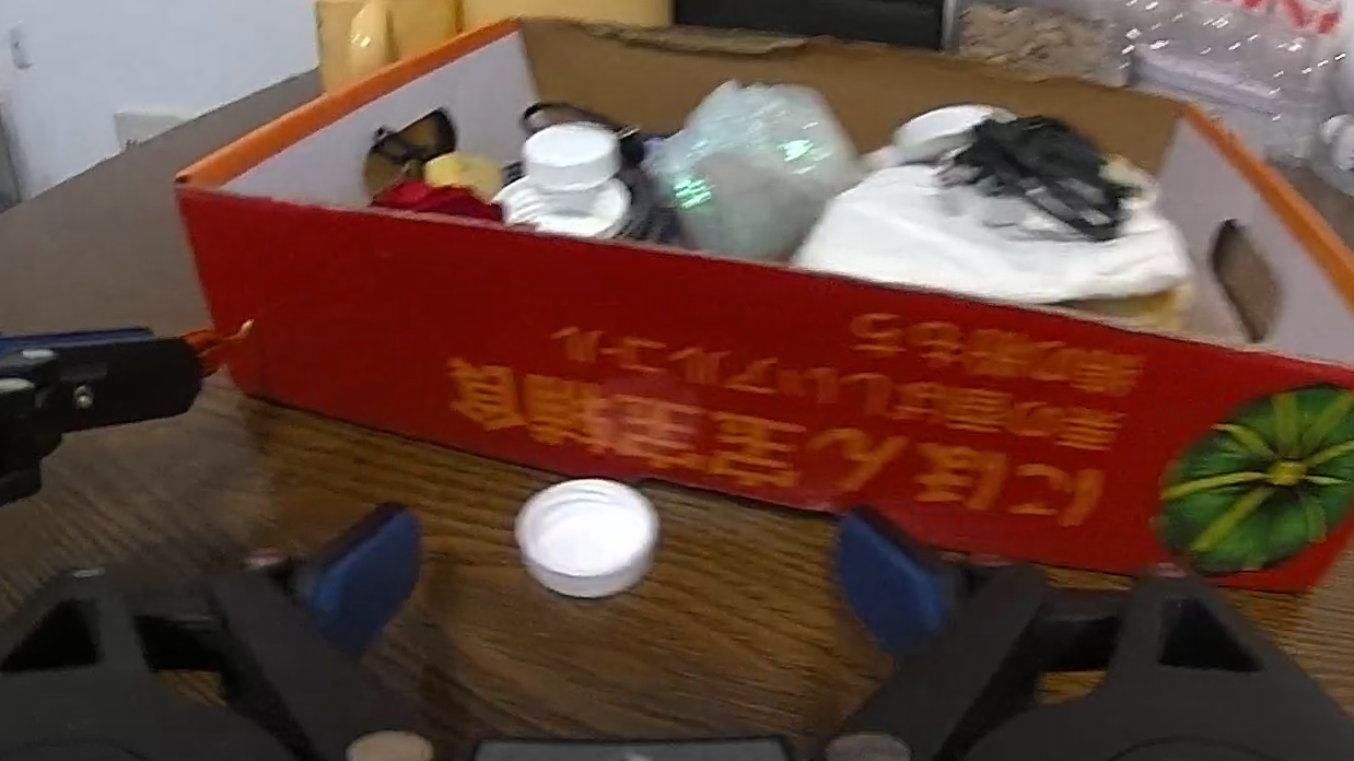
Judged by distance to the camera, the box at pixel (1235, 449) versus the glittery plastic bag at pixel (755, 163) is closer.
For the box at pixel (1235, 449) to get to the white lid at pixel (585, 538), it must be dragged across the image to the left.
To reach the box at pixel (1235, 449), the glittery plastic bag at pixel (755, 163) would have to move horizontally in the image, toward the right.
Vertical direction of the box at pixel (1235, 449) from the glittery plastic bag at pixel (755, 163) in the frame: down
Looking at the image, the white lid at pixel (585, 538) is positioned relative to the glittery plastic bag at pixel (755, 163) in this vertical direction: down.
